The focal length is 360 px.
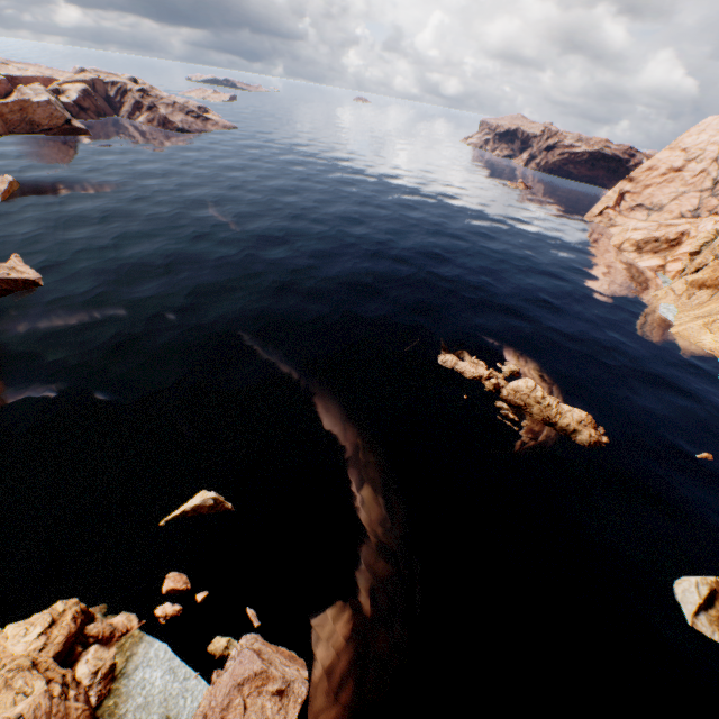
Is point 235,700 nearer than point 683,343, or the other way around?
point 235,700

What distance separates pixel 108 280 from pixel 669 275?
317ft

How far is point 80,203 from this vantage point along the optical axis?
60.6m

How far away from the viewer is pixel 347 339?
41.3m

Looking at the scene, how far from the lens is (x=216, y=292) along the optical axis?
45188 millimetres

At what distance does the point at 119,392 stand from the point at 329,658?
25927 millimetres

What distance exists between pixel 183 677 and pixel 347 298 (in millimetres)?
39699

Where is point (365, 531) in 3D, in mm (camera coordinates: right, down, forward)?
(422, 11782, 24562)

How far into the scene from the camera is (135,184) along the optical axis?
71.4 meters

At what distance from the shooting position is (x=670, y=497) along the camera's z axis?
99.7 ft

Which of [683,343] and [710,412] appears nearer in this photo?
[710,412]

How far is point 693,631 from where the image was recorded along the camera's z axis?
2258cm

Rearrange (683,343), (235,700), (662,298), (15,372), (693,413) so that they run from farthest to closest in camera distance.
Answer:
(662,298) > (683,343) > (693,413) > (15,372) > (235,700)

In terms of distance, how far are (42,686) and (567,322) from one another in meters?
59.8

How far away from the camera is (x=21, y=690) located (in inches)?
563

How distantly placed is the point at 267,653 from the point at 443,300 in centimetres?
4439

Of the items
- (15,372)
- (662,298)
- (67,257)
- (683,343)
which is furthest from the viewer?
(662,298)

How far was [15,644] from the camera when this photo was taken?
53.6ft

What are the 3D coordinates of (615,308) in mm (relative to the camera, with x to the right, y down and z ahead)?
(41101, -8220, 57812)

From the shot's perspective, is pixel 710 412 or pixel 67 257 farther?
pixel 67 257

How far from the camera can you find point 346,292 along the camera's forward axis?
49719mm

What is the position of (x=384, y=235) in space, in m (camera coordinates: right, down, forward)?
(4.84, -23.76, 68.81)

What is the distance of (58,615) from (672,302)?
83.1 meters
